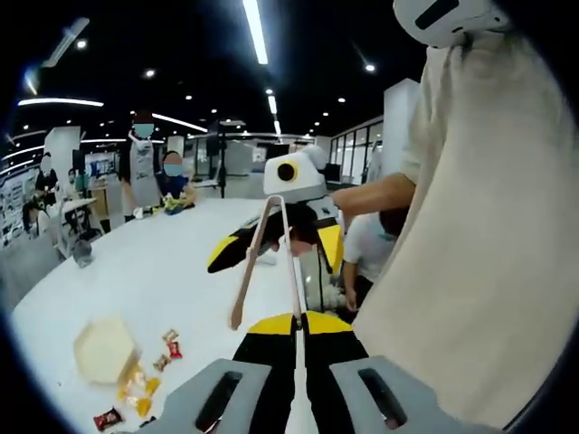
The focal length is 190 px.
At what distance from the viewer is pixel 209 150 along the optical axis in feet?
6.65

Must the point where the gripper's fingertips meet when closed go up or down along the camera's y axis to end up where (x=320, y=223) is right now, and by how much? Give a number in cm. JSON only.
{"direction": "up", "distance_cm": 5.0}

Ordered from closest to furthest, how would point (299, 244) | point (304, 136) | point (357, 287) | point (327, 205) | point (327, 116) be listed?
point (327, 205) < point (299, 244) < point (357, 287) < point (327, 116) < point (304, 136)

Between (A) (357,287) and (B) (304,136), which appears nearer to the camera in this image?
(A) (357,287)

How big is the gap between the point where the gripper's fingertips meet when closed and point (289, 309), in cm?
42.2

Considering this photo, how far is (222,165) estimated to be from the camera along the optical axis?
74.70 inches

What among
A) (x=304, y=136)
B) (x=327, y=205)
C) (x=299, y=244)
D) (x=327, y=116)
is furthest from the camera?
(x=304, y=136)

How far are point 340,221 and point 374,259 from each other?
0.85 m

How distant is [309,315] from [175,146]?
254.39 inches

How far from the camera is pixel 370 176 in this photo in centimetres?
262.3

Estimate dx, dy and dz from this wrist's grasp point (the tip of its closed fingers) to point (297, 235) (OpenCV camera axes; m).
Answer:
(0.006, -0.035, 0.121)

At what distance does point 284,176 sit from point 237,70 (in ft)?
11.93

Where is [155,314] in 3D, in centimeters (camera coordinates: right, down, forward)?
(-38.3, 24.9, 38.2)

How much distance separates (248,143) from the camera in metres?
5.31

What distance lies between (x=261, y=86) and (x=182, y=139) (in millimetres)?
3218

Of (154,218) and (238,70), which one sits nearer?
(154,218)

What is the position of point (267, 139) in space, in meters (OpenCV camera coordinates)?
(-0.812, -2.529, 5.357)

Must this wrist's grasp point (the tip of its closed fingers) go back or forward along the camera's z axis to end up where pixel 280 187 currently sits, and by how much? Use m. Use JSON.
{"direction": "forward", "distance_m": 0.117}

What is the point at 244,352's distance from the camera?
0.210 feet

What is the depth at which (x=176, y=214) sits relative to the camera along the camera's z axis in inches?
47.60

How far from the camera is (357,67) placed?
217.0 centimetres

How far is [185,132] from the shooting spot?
4.78 m

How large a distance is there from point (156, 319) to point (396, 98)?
3094 mm

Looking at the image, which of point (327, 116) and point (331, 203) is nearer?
point (331, 203)

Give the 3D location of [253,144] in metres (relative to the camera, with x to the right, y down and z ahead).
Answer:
(-1.223, -2.399, 5.361)

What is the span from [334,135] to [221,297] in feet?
19.61

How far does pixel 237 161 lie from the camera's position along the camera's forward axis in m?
5.36
